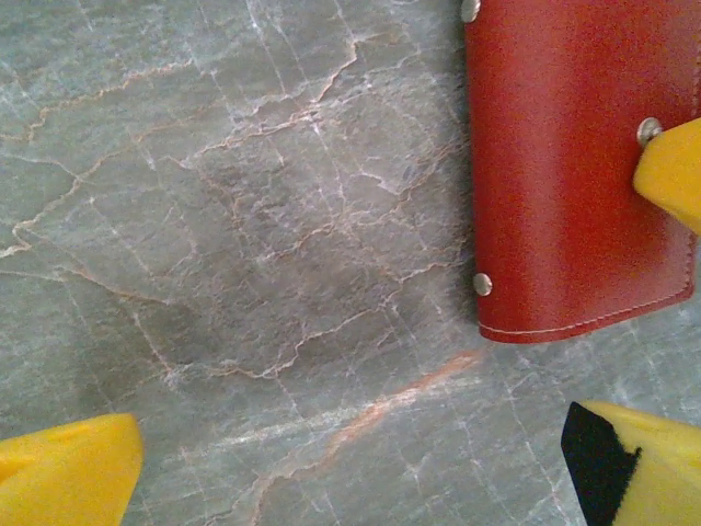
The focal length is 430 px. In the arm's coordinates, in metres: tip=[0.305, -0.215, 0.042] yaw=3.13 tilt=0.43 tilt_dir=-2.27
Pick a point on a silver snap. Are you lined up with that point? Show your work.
Silver snap: at (483, 282)
Where the gripper would land: (321, 373)
Gap right in the image ≈ 0.046 m
Gap up in the image ≈ 0.026 m
Image right, in the arm's axes = (cos(yaw), sin(yaw)) = (cos(3.13), sin(3.13)) = (-1.000, 0.012)
Image up, in the arm's axes = (-sin(yaw), cos(yaw)) = (-0.012, -1.000)
Move = gap right × image right + gap up × image up = 0.046 × (-1.000, 0.012) + 0.026 × (-0.012, -1.000) = (-0.046, -0.025) m
Target = tip + move = (0.305, -0.215) + (-0.046, -0.025) = (0.259, -0.240) m
Length of the move = √((-0.046)² + (-0.025)²) = 0.052 m
Lined up (within 0.02 m)? 0.052 ≥ 0.02, so no
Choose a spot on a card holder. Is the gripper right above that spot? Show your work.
Card holder: at (577, 256)
Where the gripper would land: (321, 373)
Gap right in the image ≈ 0.068 m
Gap up in the image ≈ 0.033 m
Image right, in the arm's axes = (cos(yaw), sin(yaw)) = (cos(3.13), sin(3.13)) = (-1.000, 0.012)
Image up, in the arm's axes = (-sin(yaw), cos(yaw)) = (-0.012, -1.000)
Move = gap right × image right + gap up × image up = 0.068 × (-1.000, 0.012) + 0.033 × (-0.012, -1.000) = (-0.068, -0.032) m
Target = tip + move = (0.305, -0.215) + (-0.068, -0.032) = (0.237, -0.247) m
Length of the move = √((-0.068)² + (-0.032)²) = 0.075 m
Lined up (within 0.02 m)? 0.075 ≥ 0.02, so no
